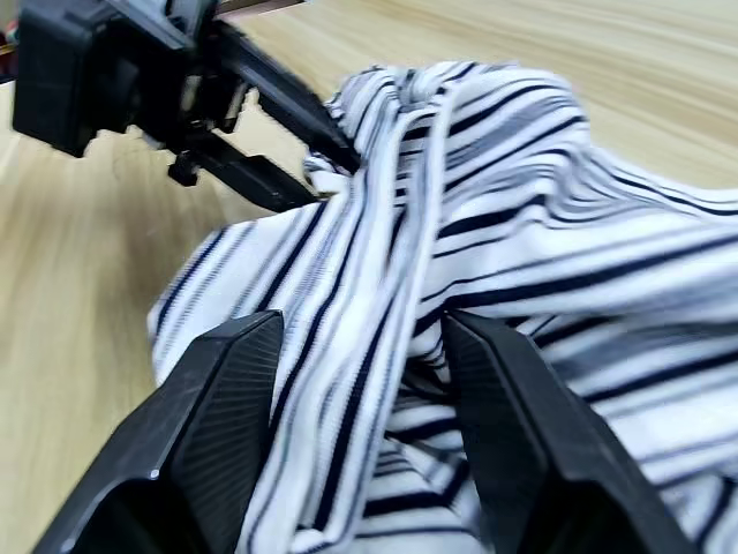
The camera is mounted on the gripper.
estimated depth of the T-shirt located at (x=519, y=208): 101mm
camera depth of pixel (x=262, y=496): 77mm
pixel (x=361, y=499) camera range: 77mm
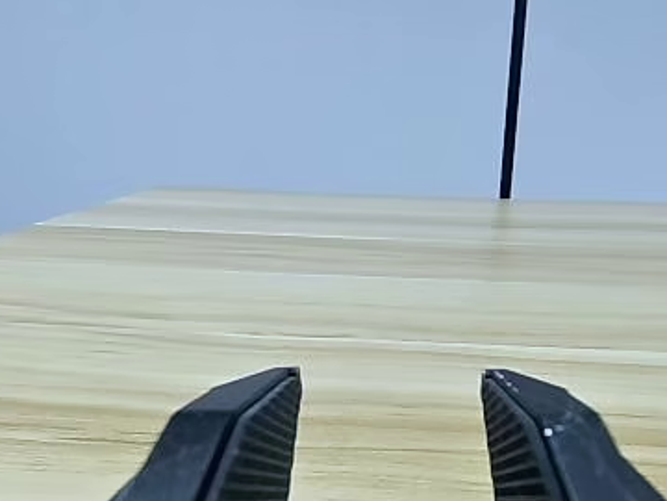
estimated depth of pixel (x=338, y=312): 349mm
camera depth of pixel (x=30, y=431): 223mm
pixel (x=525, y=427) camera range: 71mm
